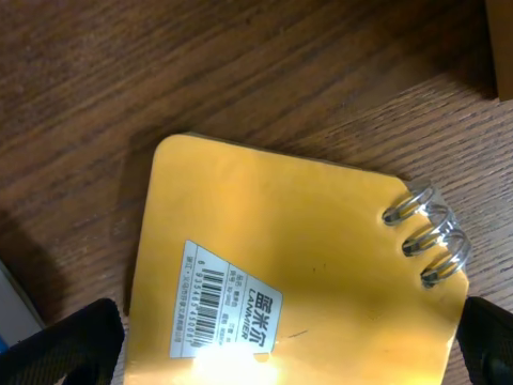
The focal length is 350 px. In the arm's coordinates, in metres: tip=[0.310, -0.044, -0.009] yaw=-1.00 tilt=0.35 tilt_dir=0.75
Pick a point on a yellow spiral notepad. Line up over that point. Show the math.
Yellow spiral notepad: at (305, 246)
Where the gripper would land: (291, 316)
Offset right in the picture ≈ 0.003 m
Offset up in the picture ≈ 0.022 m
Picture right, in the arm's axes = (cos(yaw), sin(yaw)) = (cos(-1.00), sin(-1.00)) = (0.540, -0.841)
Picture up, in the arm's axes = (-sin(yaw), cos(yaw)) = (0.841, 0.540)
Move = offset right × picture right + offset up × picture up = 0.003 × (0.540, -0.841) + 0.022 × (0.841, 0.540) = (0.020, 0.009) m
Target = tip + move = (0.310, -0.044) + (0.020, 0.009) = (0.330, -0.035) m
Distance to move = √(0.020² + 0.009²) = 0.022 m
Lined up already (within 0.02 m)? 0.022 ≥ 0.02, so no
